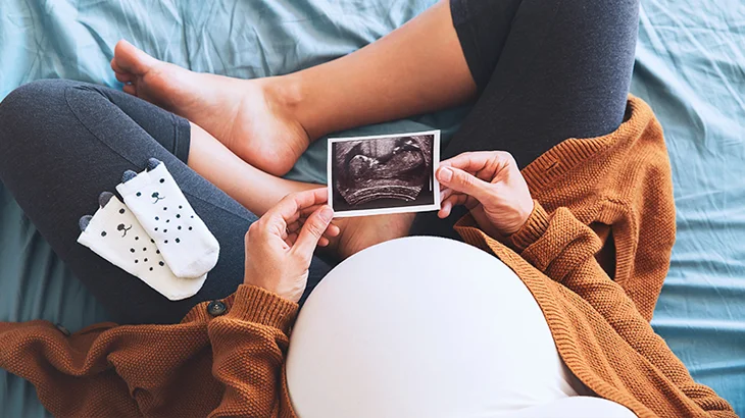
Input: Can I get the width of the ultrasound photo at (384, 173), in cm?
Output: approximately 10.9 cm
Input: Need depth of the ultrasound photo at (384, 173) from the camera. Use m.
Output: approximately 1.023 m
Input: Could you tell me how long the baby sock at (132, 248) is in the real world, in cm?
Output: approximately 13.0 cm
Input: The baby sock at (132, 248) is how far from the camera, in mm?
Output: approximately 1010 mm
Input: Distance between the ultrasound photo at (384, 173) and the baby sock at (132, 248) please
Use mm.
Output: approximately 263 mm
